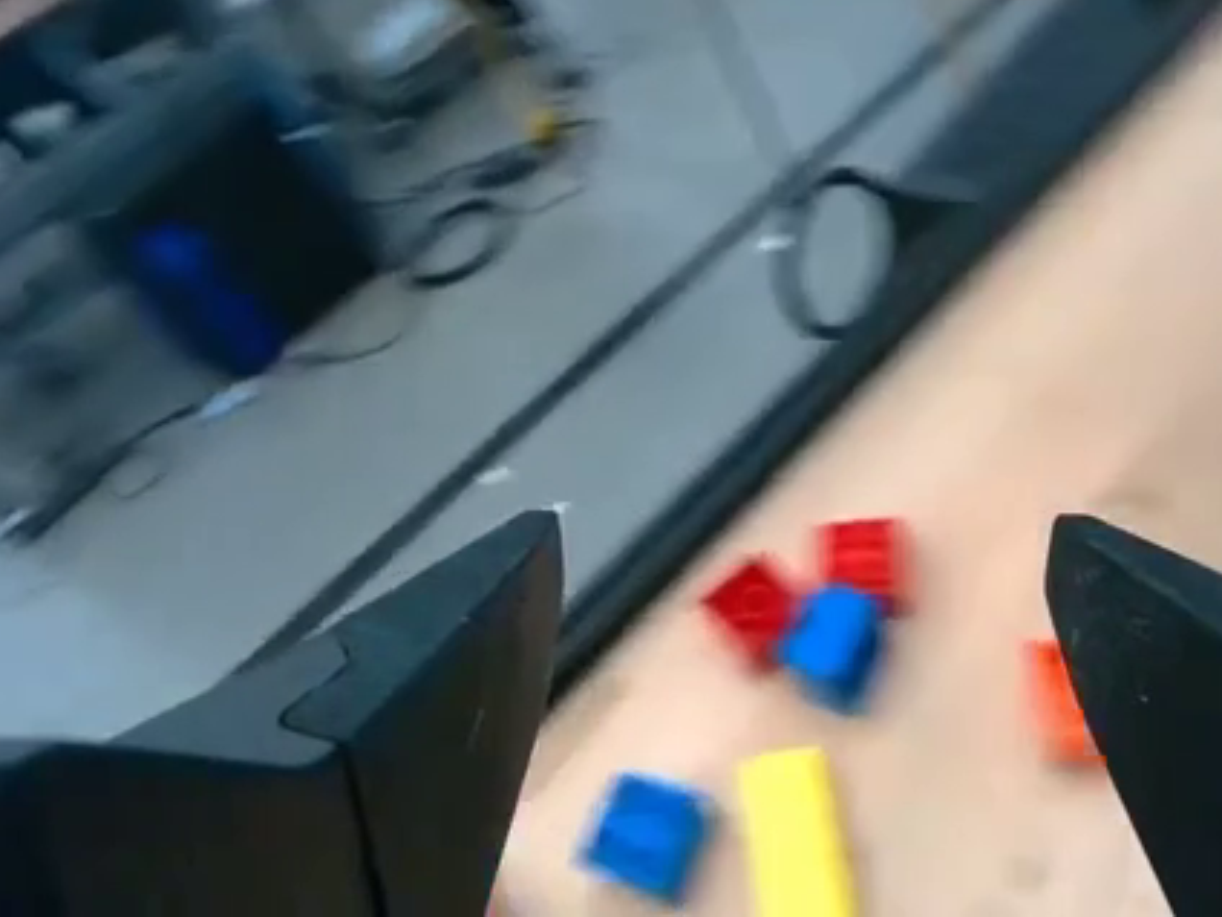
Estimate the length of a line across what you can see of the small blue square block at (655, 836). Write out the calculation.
Actual size: about 3.3 cm
Edge pixels: (601, 814), (697, 854)
Size in the image = sqrt((697 - 601)^2 + (854 - 814)^2) = 104 px
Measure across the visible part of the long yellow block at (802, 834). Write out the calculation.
Actual size: about 2.9 cm
Edge pixels: (749, 843), (840, 829)
Size in the image = sqrt((840 - 749)^2 + (843 - 829)^2) = 92 px
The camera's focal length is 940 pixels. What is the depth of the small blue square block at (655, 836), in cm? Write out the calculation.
Depth = focal length * actual size / size in the image = 940 * 3.3 / 104 = 29.8 cm
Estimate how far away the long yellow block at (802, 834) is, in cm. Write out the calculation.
Depth = focal length * actual size / size in the image = 940 * 2.9 / 92 = 29.6 cm
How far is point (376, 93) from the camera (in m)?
2.850
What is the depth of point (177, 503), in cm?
202.8
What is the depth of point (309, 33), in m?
2.721
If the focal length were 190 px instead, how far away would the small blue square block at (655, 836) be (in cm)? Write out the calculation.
Depth = focal length * actual size / size in the image = 190 * 3.3 / 104 = 6.0 cm
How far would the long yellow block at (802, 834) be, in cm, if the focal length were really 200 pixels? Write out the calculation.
Depth = focal length * actual size / size in the image = 200 * 2.9 / 92 = 6.3 cm
